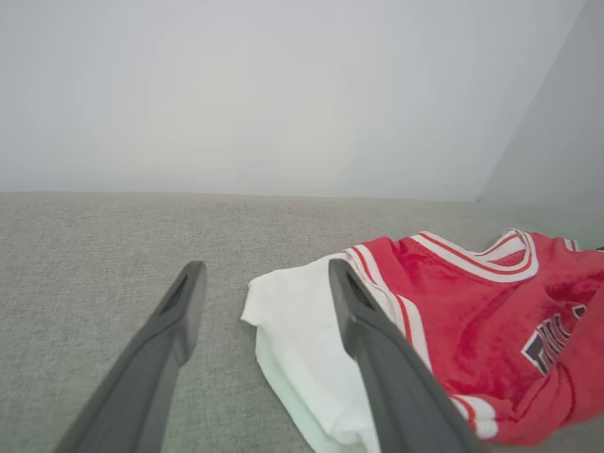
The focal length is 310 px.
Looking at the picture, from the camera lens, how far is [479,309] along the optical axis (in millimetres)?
230

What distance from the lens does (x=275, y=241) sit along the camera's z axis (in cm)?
27.0

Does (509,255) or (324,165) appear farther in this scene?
(324,165)

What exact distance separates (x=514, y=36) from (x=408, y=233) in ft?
1.376

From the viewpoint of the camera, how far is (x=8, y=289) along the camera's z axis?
7.17 inches

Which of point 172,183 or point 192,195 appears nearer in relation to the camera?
point 192,195

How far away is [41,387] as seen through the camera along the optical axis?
0.465ft

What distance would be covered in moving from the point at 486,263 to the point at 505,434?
6.13 inches

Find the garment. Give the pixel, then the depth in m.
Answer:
(469, 314), 0.225 m

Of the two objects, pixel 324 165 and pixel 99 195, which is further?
pixel 324 165

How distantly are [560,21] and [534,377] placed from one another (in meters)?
0.613

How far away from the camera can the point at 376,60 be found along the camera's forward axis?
0.435 meters

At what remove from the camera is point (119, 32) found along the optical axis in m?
0.313

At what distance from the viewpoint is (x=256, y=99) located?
1.335ft

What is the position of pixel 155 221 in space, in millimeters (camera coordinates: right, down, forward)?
(-131, -5, 266)

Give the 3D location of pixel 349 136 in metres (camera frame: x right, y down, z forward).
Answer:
(0.073, -0.141, 0.490)

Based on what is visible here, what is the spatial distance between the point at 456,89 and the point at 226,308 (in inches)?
20.05

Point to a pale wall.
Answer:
[248, 95]

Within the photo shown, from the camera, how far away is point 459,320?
219 millimetres
